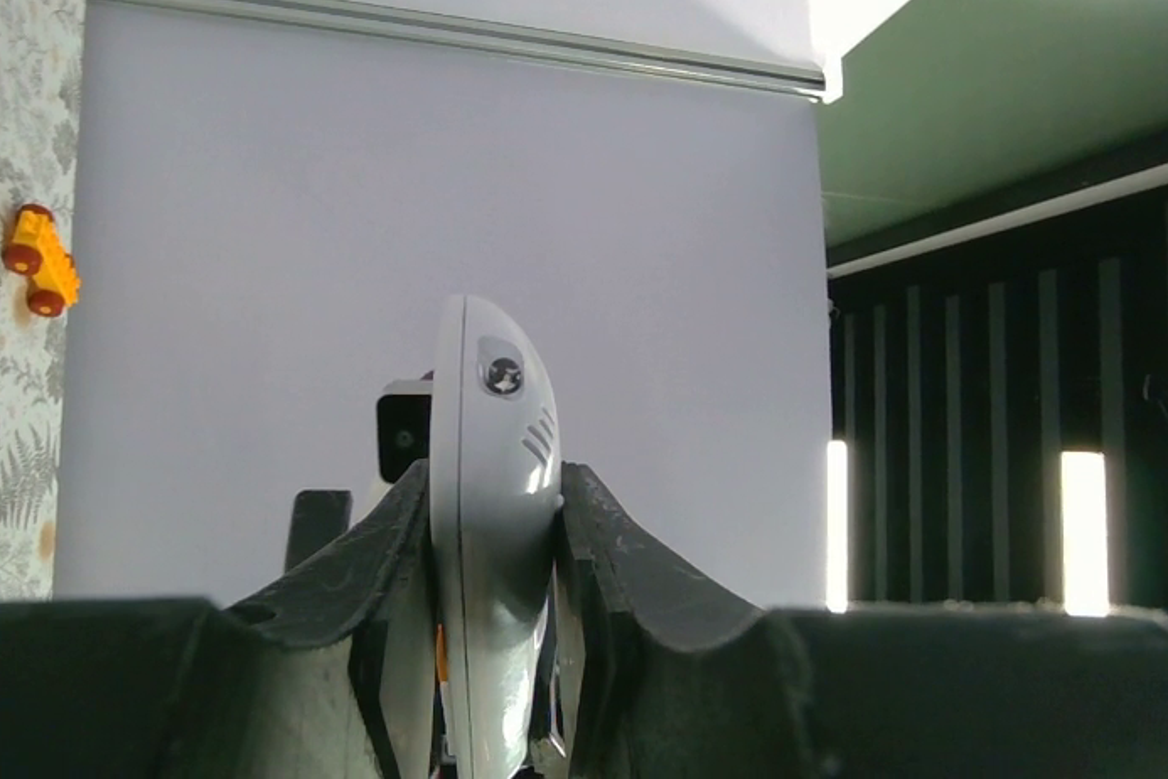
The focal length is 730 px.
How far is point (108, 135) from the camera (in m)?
0.807
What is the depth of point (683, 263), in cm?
96.3
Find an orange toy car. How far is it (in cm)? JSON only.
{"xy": [34, 255], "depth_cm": 62.2}
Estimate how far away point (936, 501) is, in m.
2.286
